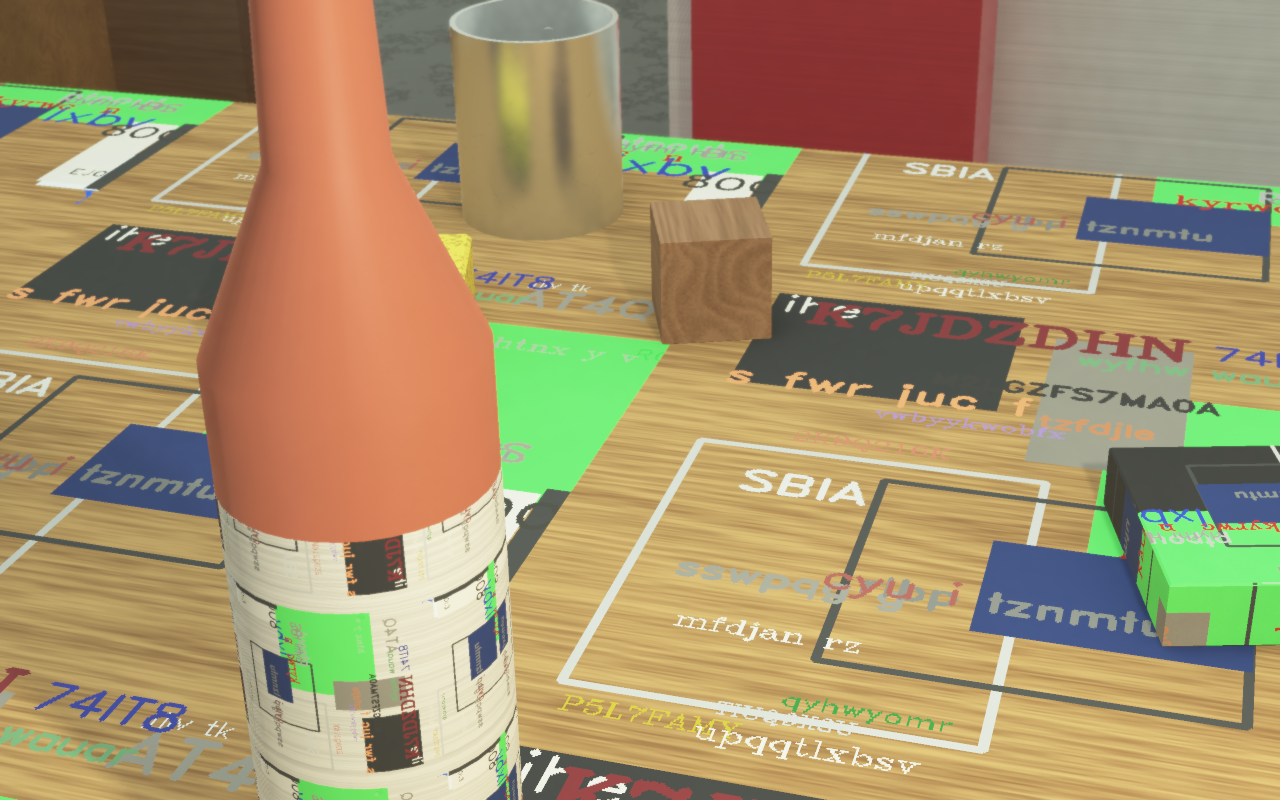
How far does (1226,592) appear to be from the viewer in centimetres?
67.2

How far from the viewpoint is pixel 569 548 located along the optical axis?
2.471 feet

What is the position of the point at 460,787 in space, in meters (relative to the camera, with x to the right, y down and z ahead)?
(-0.049, 0.106, 0.518)

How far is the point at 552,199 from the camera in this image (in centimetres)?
102.8

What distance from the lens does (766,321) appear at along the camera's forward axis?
916mm

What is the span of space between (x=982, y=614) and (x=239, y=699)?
0.272 metres

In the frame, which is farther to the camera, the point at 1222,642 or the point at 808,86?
the point at 808,86

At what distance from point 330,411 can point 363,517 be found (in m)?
0.030

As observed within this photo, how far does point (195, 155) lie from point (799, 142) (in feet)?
3.373

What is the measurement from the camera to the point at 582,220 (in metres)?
1.040

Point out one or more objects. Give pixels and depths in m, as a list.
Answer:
- block (711, 270): 0.902 m

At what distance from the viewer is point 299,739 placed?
1.657 feet

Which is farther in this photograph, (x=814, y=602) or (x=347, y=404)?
(x=814, y=602)

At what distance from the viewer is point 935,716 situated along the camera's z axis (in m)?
0.650

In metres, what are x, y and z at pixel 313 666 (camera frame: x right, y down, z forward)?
(-0.084, 0.069, 0.491)

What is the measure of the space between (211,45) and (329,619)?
6.310 feet

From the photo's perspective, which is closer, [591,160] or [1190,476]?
[1190,476]

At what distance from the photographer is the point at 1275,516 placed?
0.711 m
